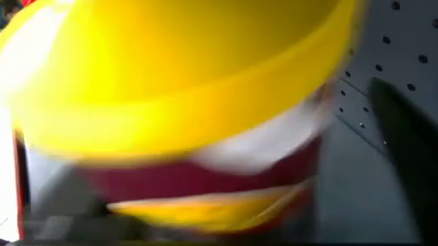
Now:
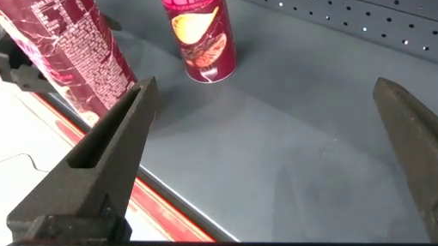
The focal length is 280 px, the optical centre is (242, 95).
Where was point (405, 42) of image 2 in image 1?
out of view
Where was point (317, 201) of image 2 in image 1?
out of view
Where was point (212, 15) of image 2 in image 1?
out of view
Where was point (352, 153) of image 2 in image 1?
out of view
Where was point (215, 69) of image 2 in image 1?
out of view
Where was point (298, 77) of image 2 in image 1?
out of view
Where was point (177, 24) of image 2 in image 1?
out of view
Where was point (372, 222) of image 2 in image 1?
out of view
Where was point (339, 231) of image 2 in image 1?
out of view
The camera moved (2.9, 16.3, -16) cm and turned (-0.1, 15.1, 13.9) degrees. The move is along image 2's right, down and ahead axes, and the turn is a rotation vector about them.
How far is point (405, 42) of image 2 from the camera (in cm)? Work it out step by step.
Match in image 1: out of view, so can't triangulate
Depth ≈ 36.6 cm
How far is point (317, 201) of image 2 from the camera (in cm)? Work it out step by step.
Match in image 1: out of view, so can't triangulate
Depth ≈ 24.5 cm
